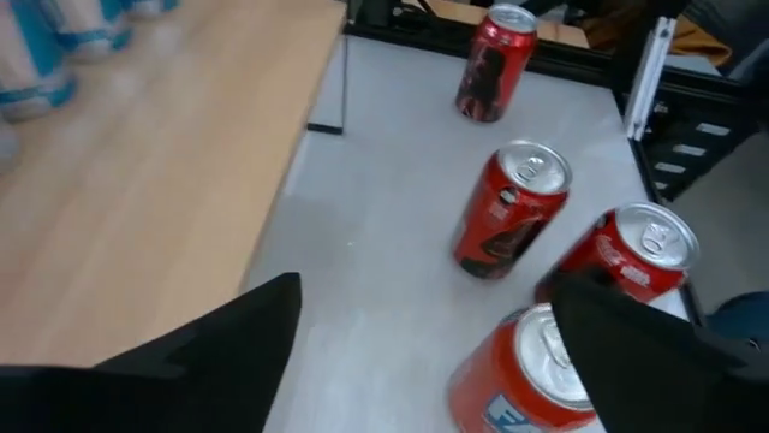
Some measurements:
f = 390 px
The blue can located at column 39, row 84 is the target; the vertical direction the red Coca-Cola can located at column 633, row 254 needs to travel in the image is up.
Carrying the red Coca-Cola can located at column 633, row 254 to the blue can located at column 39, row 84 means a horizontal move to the left in the frame.
